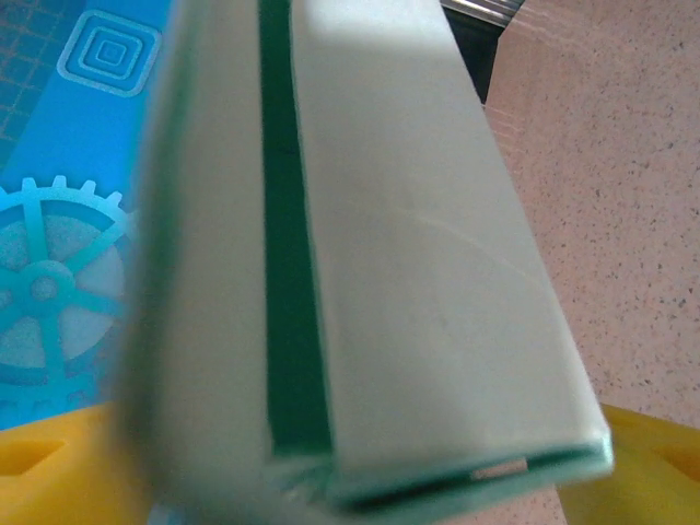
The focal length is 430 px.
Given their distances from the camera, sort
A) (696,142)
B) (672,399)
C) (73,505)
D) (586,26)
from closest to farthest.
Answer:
(73,505), (672,399), (696,142), (586,26)

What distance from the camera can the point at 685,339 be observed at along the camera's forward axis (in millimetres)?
210

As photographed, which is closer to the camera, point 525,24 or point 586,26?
point 586,26

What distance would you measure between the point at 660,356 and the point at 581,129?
0.219m

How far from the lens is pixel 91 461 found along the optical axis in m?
0.067

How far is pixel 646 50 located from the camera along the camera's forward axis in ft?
1.003

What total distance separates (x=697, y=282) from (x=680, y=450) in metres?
0.189

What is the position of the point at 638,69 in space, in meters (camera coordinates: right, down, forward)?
(0.212, -0.141, 0.310)

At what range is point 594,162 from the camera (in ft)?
1.079

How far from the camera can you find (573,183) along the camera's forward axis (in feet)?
1.146

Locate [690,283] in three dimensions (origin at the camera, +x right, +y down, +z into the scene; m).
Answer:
(0.175, 0.011, 0.216)

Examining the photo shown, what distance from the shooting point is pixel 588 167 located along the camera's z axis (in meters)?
0.335

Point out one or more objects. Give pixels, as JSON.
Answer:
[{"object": "box", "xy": [416, 275]}]

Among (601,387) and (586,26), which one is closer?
(601,387)

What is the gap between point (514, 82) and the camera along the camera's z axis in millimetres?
554

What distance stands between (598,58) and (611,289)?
0.729 ft

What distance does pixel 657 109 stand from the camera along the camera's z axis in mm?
277
